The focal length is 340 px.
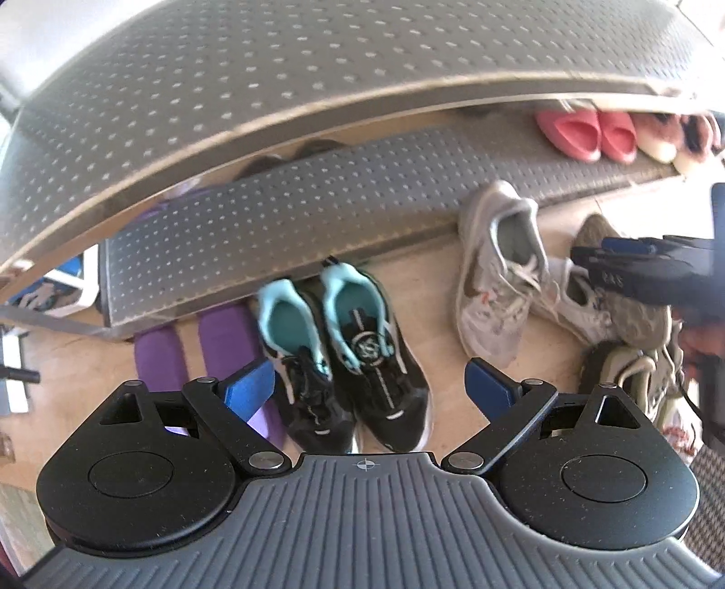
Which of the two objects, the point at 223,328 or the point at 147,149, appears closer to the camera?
the point at 147,149

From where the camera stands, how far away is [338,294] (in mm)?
387

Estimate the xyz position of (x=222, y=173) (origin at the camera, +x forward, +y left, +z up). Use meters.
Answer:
(0.173, 0.083, 0.063)

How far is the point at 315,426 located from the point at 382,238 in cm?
24.9

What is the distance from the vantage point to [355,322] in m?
0.37

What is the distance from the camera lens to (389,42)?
18.9cm

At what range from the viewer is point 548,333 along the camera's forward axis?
1.451 ft

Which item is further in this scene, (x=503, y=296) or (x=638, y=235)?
(x=638, y=235)

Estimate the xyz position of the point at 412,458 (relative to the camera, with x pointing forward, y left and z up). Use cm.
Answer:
(6.2, -0.9, -3.6)

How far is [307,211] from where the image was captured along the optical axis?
441mm

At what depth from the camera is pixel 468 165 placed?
45.0cm

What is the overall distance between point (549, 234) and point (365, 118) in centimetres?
42.2

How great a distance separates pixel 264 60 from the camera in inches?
7.41

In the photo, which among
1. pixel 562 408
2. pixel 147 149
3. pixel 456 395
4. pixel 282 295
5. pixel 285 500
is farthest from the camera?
pixel 456 395

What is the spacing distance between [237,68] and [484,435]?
0.820 feet

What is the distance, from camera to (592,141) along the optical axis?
42.5cm

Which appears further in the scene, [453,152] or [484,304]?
[453,152]

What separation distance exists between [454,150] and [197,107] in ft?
1.22

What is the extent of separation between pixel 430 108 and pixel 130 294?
487 millimetres

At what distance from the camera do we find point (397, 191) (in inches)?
17.44

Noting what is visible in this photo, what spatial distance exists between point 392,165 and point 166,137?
329mm

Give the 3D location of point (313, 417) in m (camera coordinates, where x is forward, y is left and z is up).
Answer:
(0.376, 0.065, -0.160)

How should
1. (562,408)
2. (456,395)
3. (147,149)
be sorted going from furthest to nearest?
(456,395) → (147,149) → (562,408)
